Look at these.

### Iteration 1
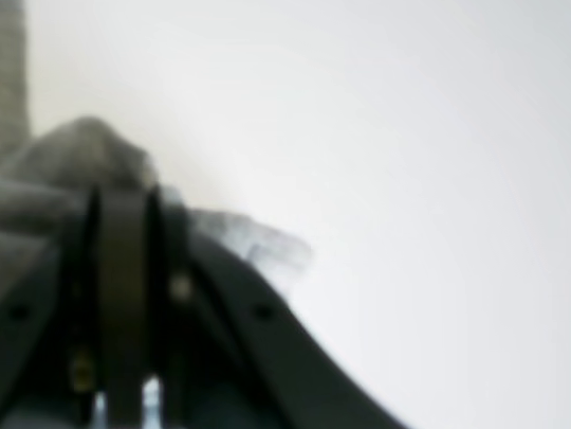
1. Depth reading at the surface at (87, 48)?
0.208 m

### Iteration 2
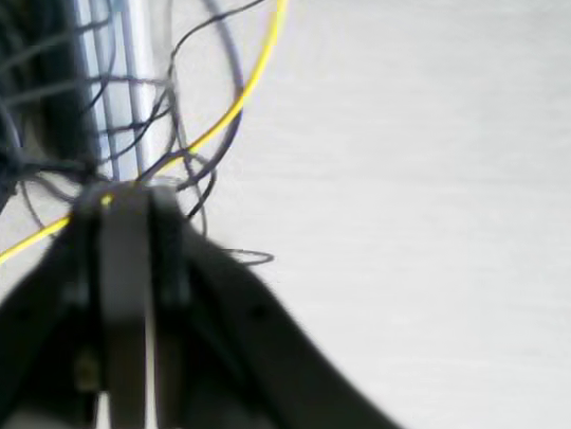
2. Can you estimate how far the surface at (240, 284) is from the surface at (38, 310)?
0.031 m
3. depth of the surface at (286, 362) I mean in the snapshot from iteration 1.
0.075 m
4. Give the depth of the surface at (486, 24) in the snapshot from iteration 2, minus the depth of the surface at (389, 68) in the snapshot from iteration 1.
0.046 m
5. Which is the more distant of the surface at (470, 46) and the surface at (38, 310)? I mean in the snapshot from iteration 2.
The surface at (470, 46)
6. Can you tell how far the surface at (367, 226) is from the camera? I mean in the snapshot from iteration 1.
0.240 m
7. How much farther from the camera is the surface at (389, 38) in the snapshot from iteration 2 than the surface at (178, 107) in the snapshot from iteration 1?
0.080 m
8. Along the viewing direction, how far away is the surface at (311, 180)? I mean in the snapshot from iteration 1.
0.233 m
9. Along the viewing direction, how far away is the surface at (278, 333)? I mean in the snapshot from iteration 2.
0.081 m
